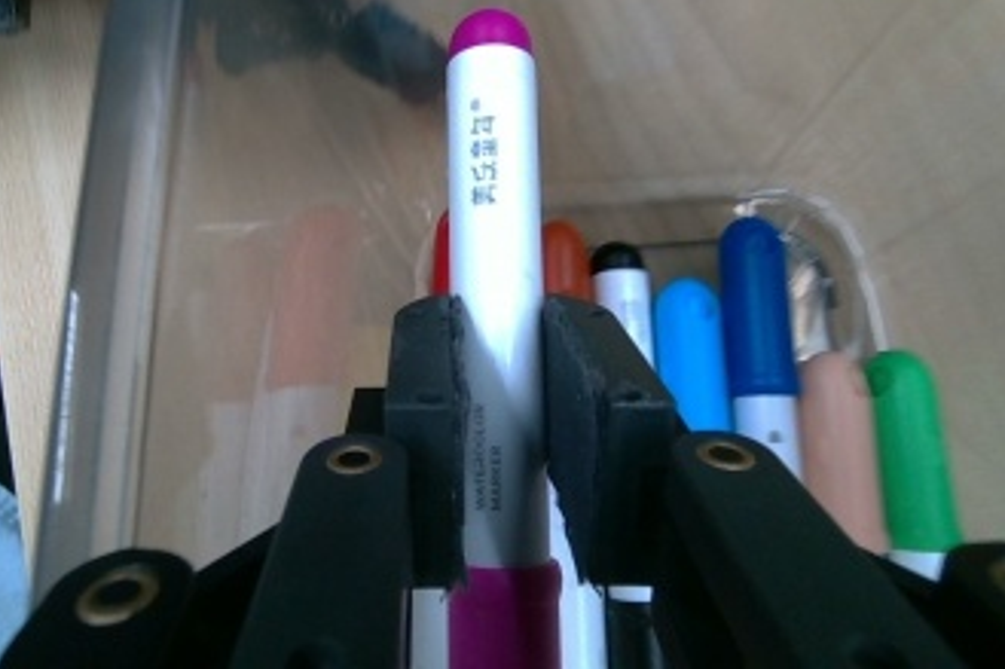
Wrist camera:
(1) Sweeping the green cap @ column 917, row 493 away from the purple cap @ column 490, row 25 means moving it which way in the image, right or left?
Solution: right
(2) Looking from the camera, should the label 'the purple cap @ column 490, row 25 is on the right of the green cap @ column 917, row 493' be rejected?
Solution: yes
